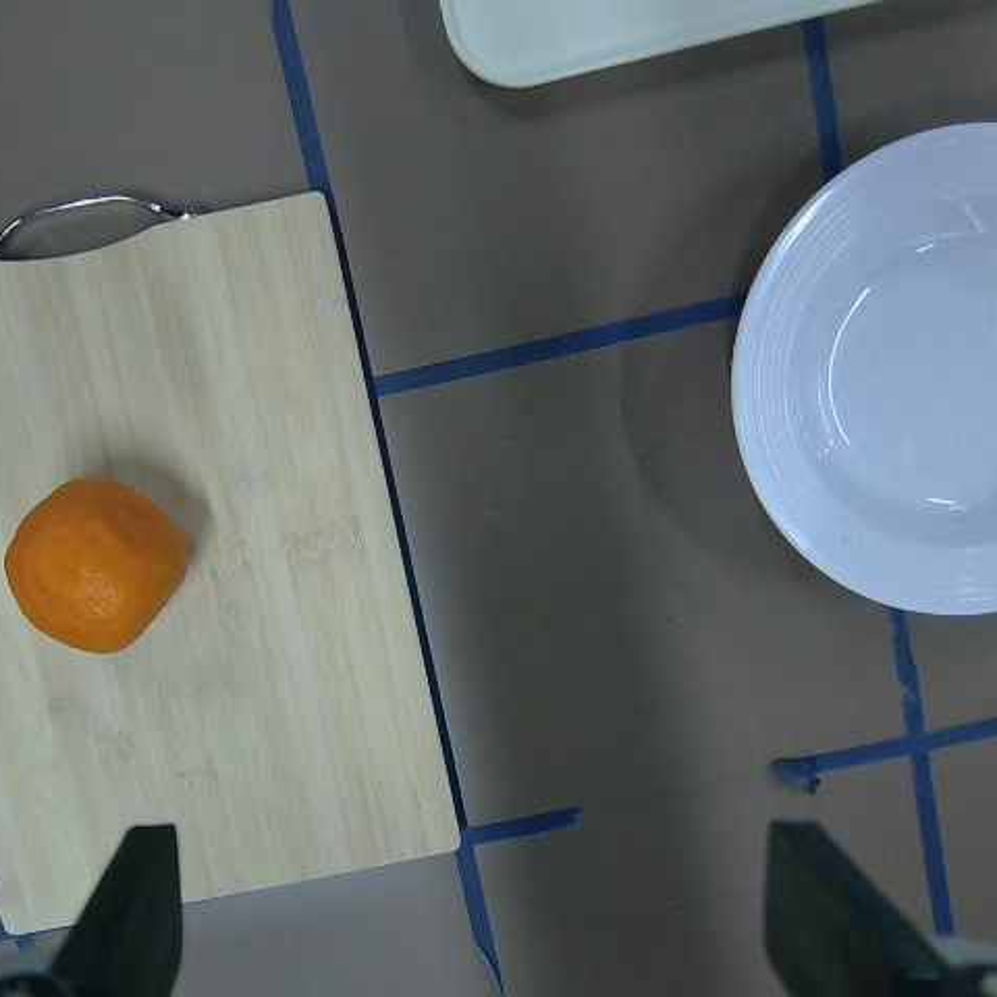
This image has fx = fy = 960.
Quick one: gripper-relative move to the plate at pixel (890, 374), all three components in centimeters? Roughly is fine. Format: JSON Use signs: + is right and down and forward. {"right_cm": 23, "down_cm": -8, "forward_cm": 32}
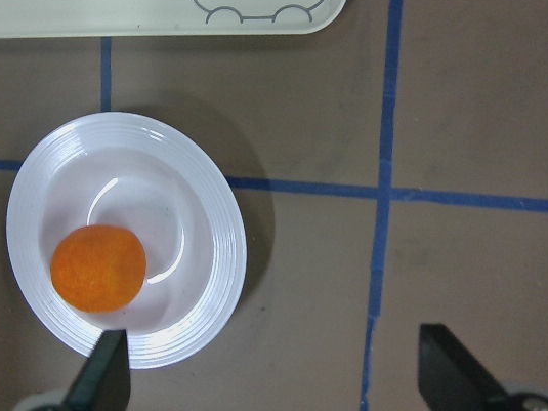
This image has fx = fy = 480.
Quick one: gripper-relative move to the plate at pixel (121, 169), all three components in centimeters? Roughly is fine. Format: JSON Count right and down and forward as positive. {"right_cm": -11, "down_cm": -2, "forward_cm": 26}
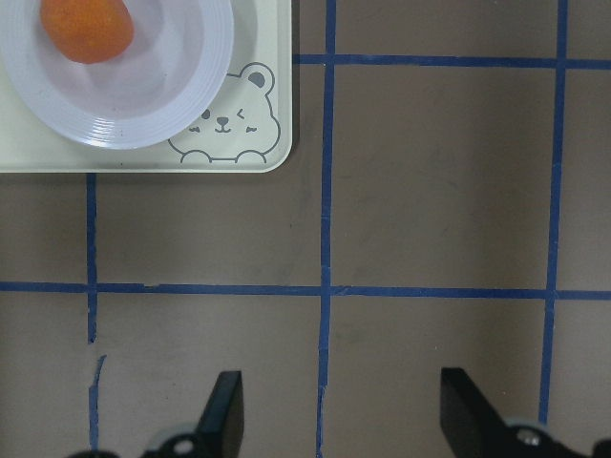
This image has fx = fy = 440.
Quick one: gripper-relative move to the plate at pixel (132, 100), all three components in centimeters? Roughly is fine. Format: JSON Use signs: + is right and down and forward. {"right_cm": -19, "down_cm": -16, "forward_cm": 31}
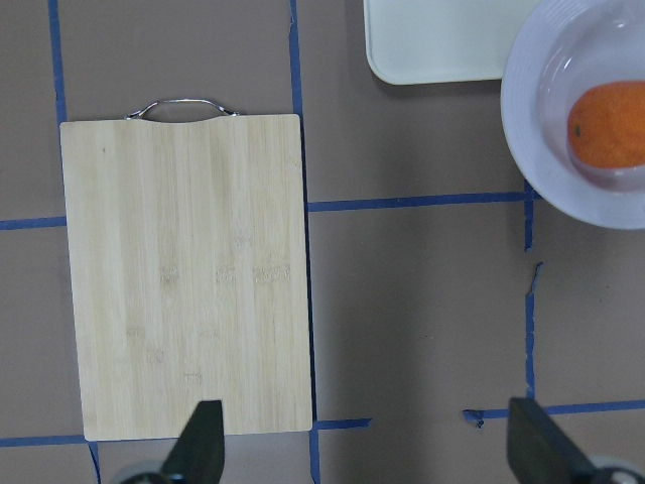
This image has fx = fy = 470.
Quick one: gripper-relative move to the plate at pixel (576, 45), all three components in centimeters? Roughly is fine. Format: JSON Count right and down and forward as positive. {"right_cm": 20, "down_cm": -20, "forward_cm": 26}
